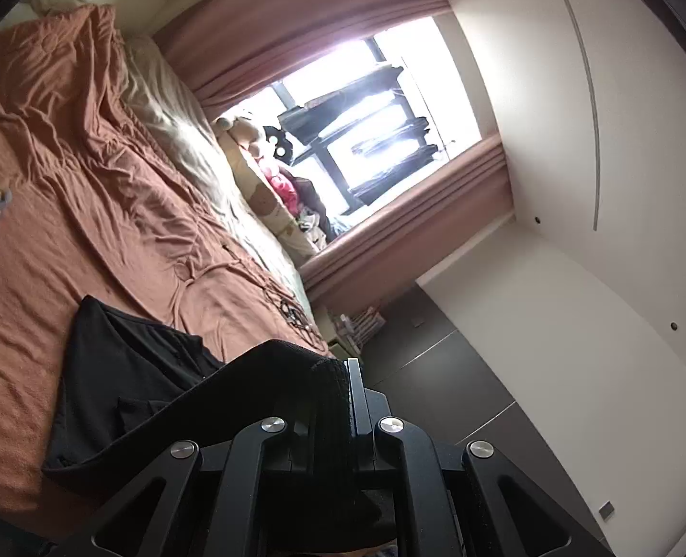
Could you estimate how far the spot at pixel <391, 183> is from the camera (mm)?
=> roughly 2259 mm
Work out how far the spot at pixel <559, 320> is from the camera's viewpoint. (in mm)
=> roughly 1606 mm
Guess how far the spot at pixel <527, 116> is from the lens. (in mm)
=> roughly 1375 mm
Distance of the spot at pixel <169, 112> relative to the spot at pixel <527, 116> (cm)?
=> roughly 192.7 cm
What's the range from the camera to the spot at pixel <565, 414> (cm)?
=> roughly 122.3 cm
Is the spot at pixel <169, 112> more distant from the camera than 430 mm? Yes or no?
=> yes
